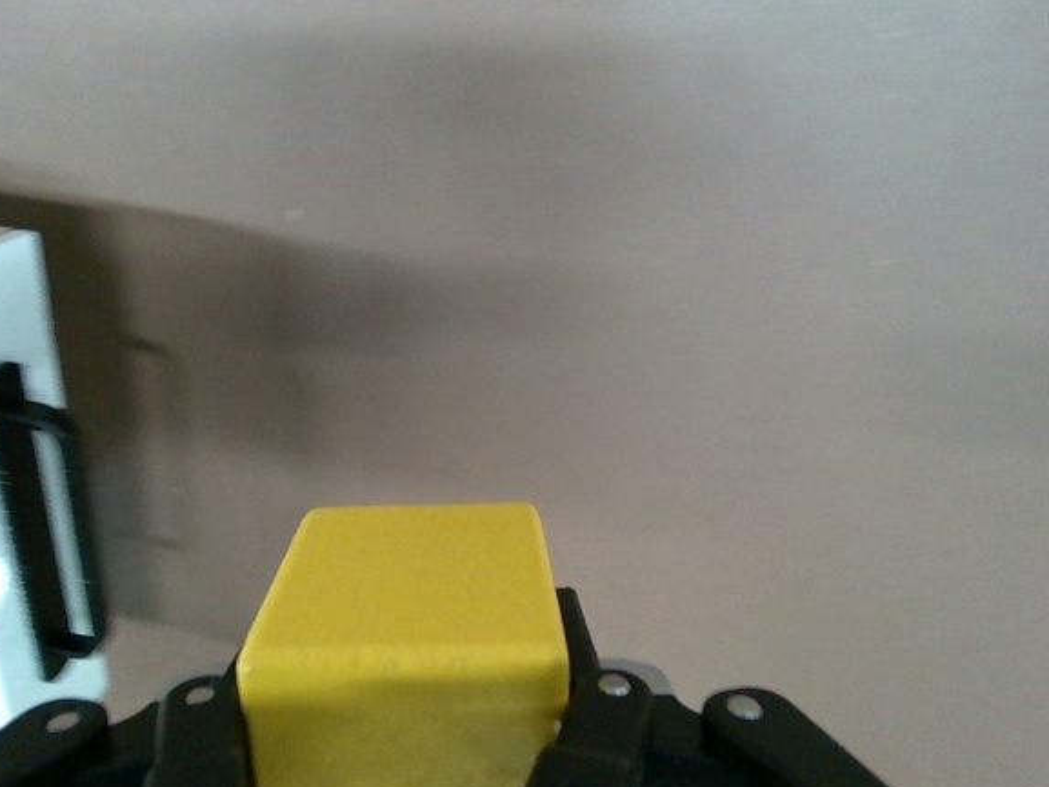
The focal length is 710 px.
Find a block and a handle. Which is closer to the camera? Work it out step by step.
Block: pixel (404, 660), depth ≈ 10.6 cm
Handle: pixel (17, 417), depth ≈ 33.5 cm
Depths: 10.6 < 33.5
Closer: block
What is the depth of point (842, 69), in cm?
29.7
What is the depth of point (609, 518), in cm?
42.4
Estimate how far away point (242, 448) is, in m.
0.47
